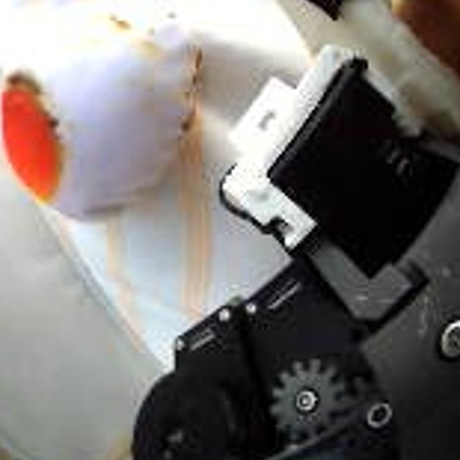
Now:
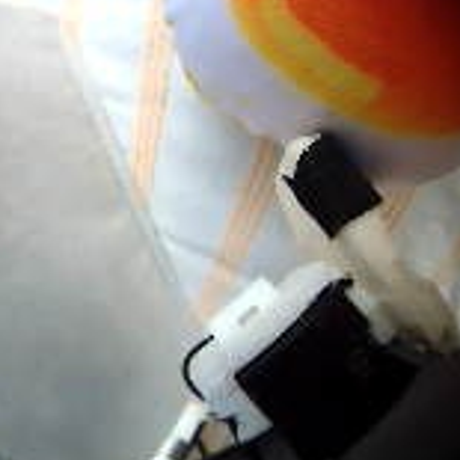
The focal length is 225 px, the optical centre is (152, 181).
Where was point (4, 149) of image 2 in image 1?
out of view
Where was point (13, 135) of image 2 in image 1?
out of view
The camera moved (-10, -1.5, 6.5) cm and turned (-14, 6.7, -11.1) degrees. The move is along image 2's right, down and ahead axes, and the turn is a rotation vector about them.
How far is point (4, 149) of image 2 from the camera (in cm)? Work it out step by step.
Match in image 1: out of view, so can't triangulate
Depth by eye ~ 8.5 cm
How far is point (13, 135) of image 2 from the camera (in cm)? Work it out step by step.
Match in image 1: out of view, so can't triangulate
Depth by eye ~ 8.9 cm
